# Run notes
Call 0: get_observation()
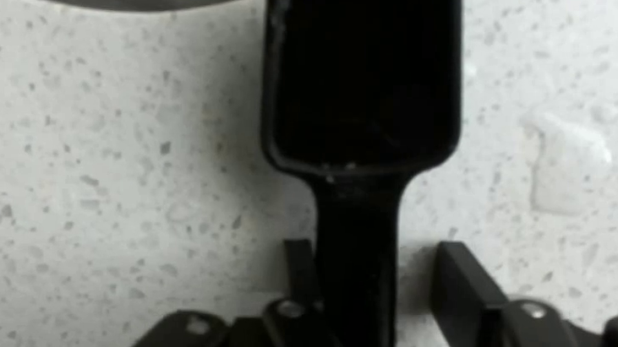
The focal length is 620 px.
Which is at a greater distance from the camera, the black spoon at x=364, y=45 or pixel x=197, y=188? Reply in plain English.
That's pixel x=197, y=188.

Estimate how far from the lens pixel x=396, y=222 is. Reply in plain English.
Depth: 15.0 cm.

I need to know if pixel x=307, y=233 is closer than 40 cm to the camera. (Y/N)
Y

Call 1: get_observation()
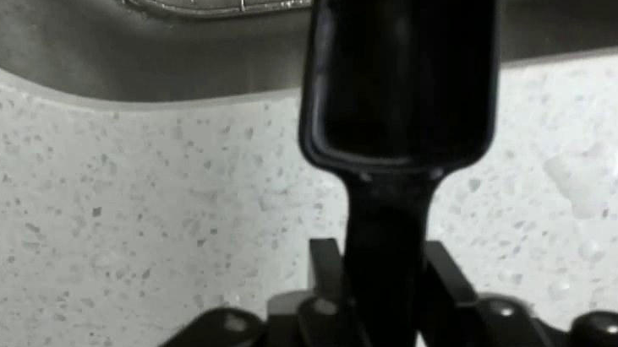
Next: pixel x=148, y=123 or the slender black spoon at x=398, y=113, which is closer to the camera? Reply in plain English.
The slender black spoon at x=398, y=113, I think.

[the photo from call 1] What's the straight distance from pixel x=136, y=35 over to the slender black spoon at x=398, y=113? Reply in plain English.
roughly 28.4 cm

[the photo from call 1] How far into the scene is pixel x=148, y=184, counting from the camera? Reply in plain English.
Roughly 19.9 cm from the viewpoint.

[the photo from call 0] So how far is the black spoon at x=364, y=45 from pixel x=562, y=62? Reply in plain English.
My estimate is 6.1 cm.

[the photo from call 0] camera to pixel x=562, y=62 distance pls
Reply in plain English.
Looks like 16.5 cm.

